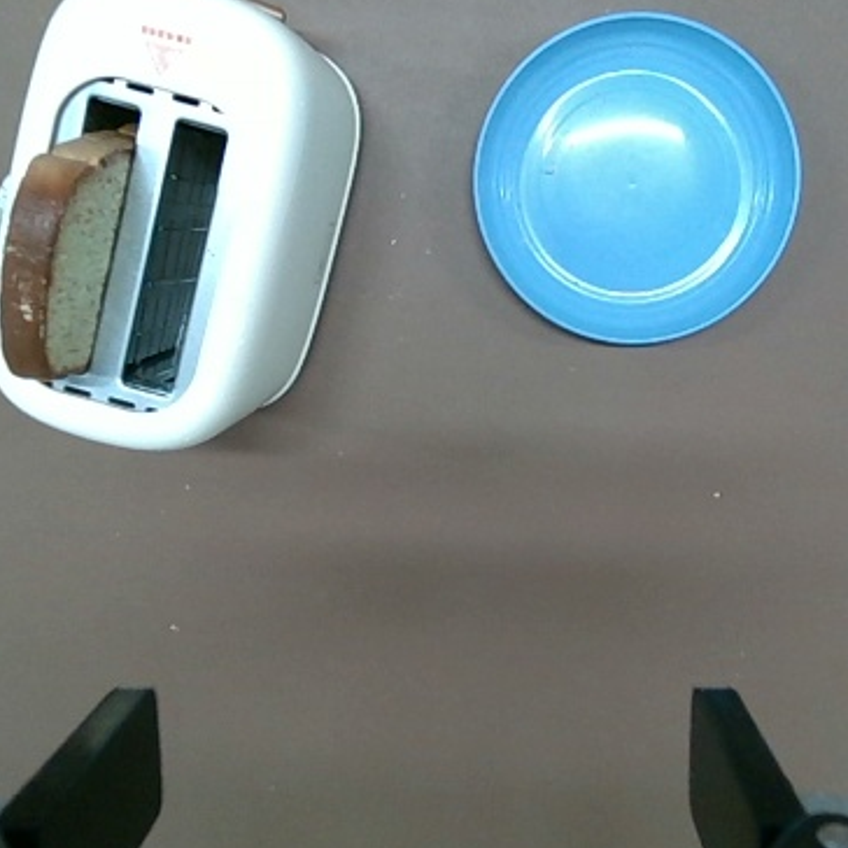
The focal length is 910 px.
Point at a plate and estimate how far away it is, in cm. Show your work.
Location: (634, 171)
Edges: (638, 12), (638, 343)
Apparent size = 343 - 12 = 331 px
Physical size ≈ 19.9 cm
Depth = focal length · physical size / apparent size = 910 · 19.9 / 331 = 54.7 cm
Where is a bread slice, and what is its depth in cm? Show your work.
Location: (71, 194)
Edges: (31, 379), (82, 137)
Apparent size = √((82 - 31)² + (379 - 137)²) = 247 px
Physical size ≈ 10.7 cm
Depth = focal length · physical size / apparent size = 910 · 10.7 / 247 = 39.4 cm
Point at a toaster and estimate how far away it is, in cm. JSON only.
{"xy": [241, 117], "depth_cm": 41.2}
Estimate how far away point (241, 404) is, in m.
0.46
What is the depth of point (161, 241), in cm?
45.1
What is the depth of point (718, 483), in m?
0.60
